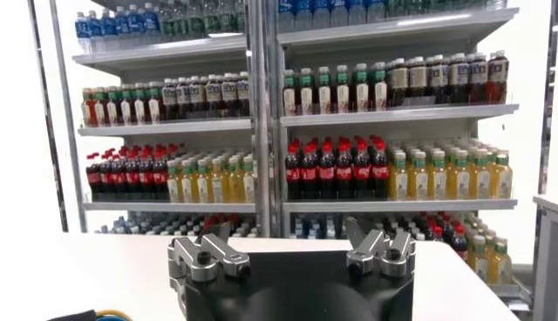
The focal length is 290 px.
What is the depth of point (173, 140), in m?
1.593
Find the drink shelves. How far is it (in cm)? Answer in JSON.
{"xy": [384, 113], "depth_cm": 110.0}
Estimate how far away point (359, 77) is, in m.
1.145
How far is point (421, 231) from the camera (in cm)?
120.1
